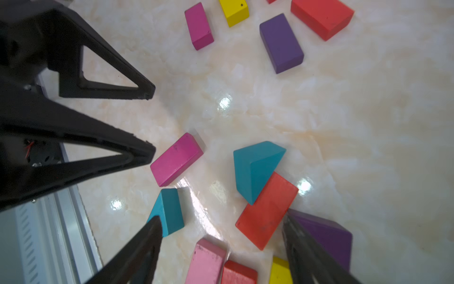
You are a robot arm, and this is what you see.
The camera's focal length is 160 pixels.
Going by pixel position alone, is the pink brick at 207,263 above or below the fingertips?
Below.
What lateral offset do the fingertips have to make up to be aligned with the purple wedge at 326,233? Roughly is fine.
3in right.
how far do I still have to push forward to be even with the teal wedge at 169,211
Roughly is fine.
Around 2in.
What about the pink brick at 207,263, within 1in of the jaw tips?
No.
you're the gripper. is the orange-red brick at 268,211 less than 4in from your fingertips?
Yes.
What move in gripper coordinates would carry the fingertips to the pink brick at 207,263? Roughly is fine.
1in left, 3in down, 1in forward.
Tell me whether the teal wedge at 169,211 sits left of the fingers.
Yes.
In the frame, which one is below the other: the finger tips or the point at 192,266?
The point at 192,266.
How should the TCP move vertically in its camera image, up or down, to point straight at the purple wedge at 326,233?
Down.
